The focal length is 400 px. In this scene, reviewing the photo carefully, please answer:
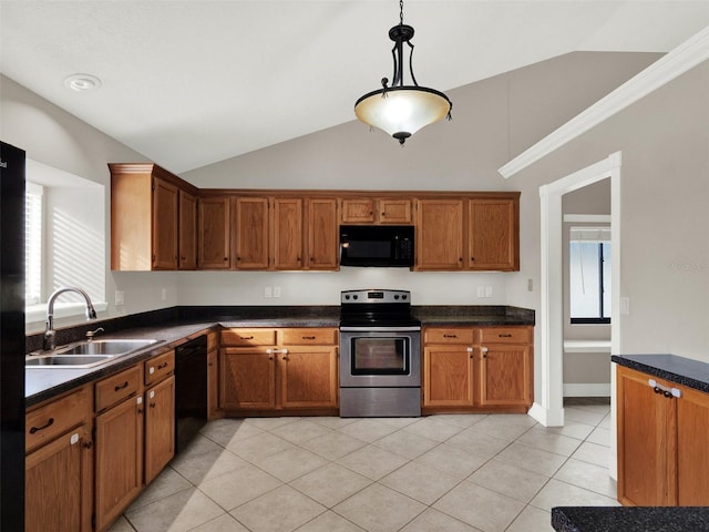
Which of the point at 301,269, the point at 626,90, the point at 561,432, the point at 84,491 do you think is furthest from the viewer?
the point at 301,269

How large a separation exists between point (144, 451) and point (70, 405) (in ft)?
2.66

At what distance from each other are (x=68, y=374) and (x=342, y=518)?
158cm

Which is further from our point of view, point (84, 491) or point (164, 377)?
point (164, 377)

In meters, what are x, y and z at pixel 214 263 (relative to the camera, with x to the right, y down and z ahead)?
(-1.40, -0.03, 3.97)

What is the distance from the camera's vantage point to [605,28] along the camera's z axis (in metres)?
3.34

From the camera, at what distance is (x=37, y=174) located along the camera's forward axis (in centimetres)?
254

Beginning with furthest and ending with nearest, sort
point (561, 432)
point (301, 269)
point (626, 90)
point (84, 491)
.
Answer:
point (301, 269) → point (561, 432) → point (626, 90) → point (84, 491)

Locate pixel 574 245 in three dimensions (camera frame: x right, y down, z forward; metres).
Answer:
(2.62, -0.24, 4.73)

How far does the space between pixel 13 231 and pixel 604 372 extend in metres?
4.93

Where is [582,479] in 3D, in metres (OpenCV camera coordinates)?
(1.48, 1.39, 2.59)

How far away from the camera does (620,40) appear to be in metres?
3.52

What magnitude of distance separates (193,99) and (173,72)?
1.25 feet

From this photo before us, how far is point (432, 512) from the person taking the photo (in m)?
2.25

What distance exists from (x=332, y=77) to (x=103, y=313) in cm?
249

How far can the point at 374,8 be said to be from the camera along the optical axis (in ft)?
7.65

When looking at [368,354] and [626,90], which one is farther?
[368,354]

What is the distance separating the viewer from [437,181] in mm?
4371

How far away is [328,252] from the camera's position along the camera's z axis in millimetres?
4016

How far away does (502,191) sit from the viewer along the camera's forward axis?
424 cm

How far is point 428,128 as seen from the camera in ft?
14.3

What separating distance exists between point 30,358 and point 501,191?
13.6 ft
